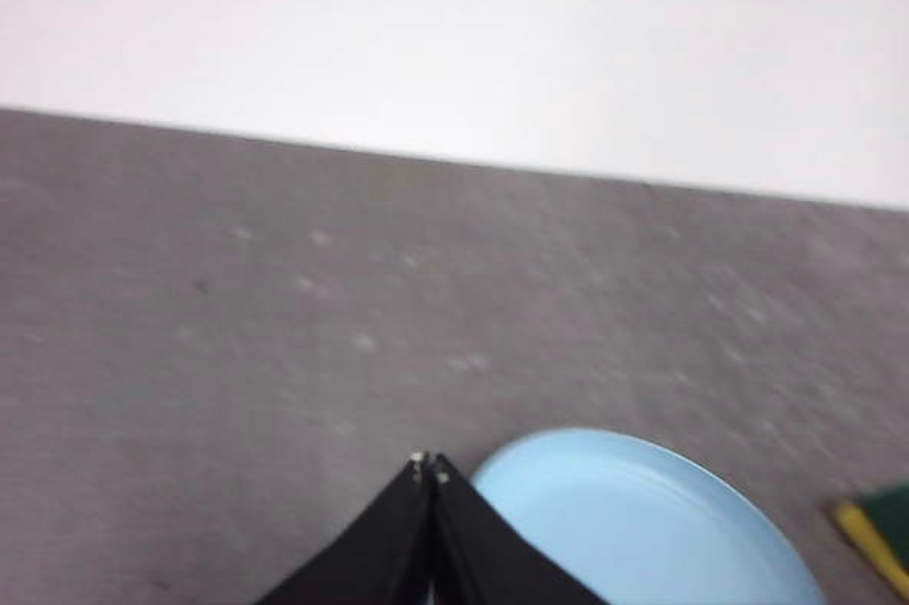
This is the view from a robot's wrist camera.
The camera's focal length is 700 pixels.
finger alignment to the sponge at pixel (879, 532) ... 28.6cm right and 20.0cm down
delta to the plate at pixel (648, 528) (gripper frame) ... 13.2cm right, 18.4cm down and 24.0cm forward
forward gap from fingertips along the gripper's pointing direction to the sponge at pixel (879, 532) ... 25.9cm
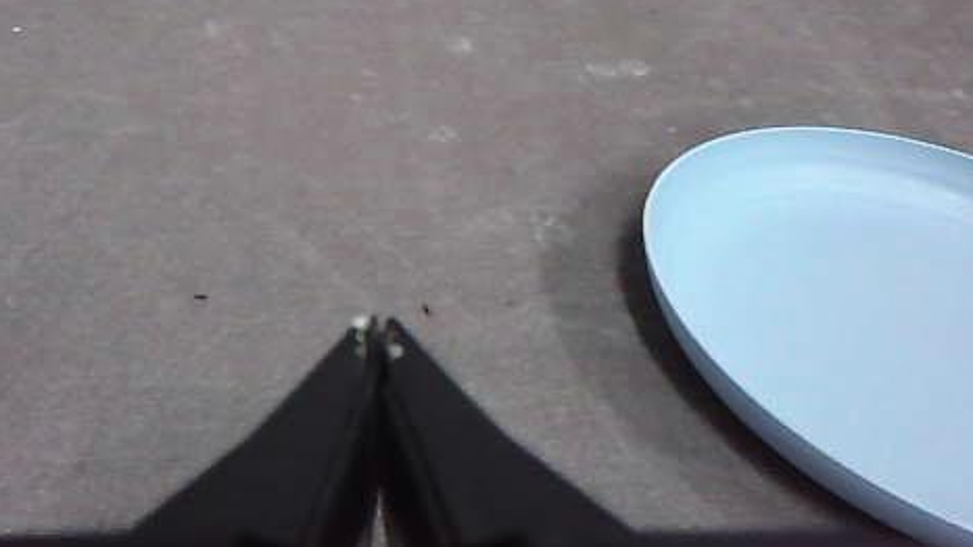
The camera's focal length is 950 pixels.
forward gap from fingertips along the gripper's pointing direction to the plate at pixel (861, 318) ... 16.9cm
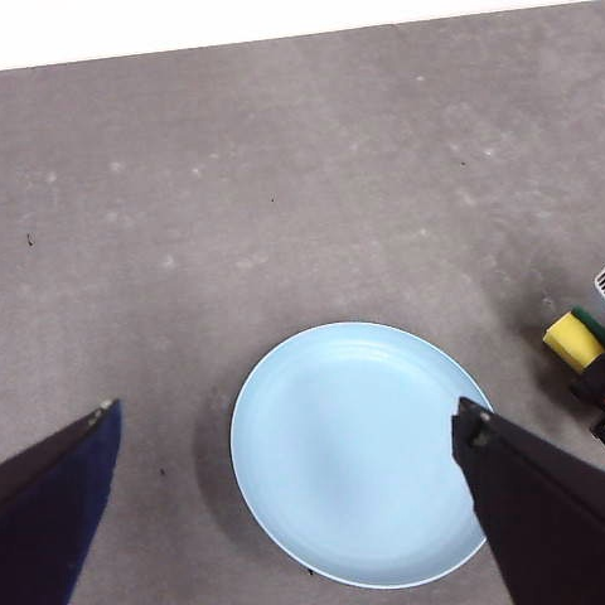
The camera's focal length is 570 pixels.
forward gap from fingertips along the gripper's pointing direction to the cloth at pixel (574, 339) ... 31.1cm
